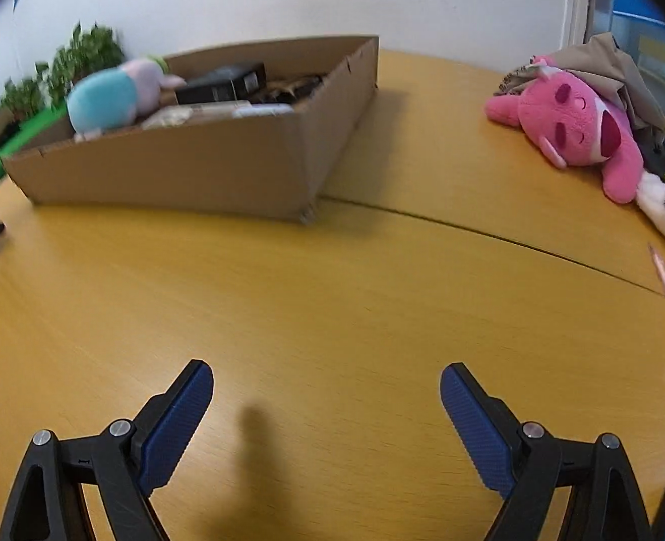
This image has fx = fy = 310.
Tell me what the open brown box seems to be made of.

Cardboard

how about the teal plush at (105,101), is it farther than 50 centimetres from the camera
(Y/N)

N

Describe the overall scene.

A wooden-looking tabletop fills most of the view, with two dark gripper jaws with blue pads at the bottom. A shallow brown box holding assorted items, including a light blue soft toy, sits at the upper left near some green leaves. A pink plush toy lies at the upper right beside some crumpled brownish fabric.

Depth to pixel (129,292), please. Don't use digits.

sixteen centimetres

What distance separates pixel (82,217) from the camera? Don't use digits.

twenty-one centimetres

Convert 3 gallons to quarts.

12 quarts

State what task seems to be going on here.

A gripper with two open jaws is held over a table, perhaps about to pick up or sort some items.

